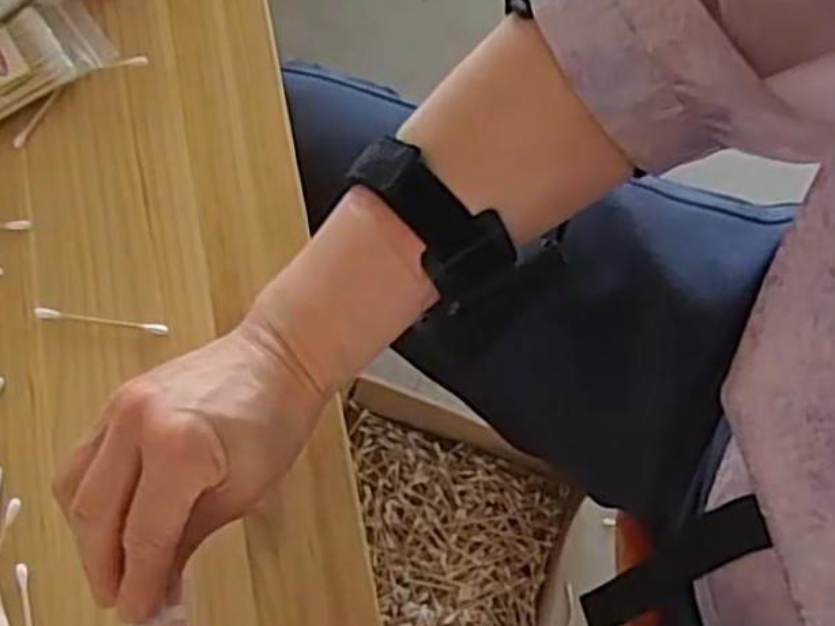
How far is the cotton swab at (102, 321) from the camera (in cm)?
47.5
